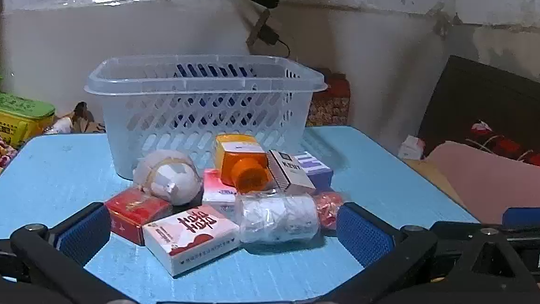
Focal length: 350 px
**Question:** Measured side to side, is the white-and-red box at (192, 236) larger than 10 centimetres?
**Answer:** No

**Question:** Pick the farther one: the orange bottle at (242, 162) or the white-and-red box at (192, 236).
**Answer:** The farther one is the orange bottle.

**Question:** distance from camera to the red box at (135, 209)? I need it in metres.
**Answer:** That's 0.309 metres.

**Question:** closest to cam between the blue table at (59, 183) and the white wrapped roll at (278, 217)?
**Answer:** The white wrapped roll is in front.

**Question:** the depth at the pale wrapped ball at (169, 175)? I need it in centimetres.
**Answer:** That's 32.5 centimetres.

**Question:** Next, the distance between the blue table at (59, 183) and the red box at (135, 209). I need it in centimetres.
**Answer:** Looks like 14.6 centimetres.

